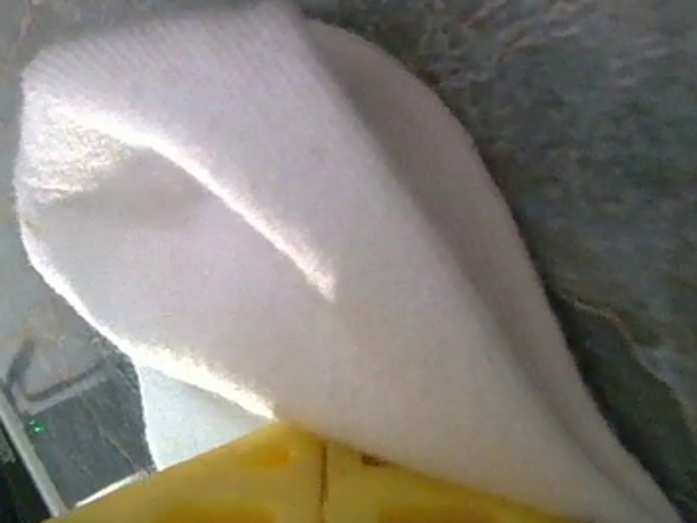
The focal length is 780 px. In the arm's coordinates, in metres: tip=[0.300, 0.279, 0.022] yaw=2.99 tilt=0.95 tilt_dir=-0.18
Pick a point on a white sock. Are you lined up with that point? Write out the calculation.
White sock: pixel (252, 199)
Where the gripper would land if it went straight down: (379, 427)
Offset right in the image ≈ -0.001 m
Offset up in the image ≈ 0.036 m
Image right, in the arm's axes = (cos(yaw), sin(yaw)) = (cos(2.99), sin(2.99)) = (-0.989, 0.151)
Image up, in the arm's axes = (-sin(yaw), cos(yaw)) = (-0.151, -0.989)
Move = offset right * image right + offset up * image up = -0.001 * (-0.989, 0.151) + 0.036 * (-0.151, -0.989) = (-0.004, -0.036) m
Target = tip + move = (0.300, 0.279) + (-0.004, -0.036) = (0.296, 0.243) m
Distance to move = sqrt((-0.004)^2 + (-0.036)^2) = 0.036 m
Lined up (within 0.02 m)? 0.036 >= 0.02, so no
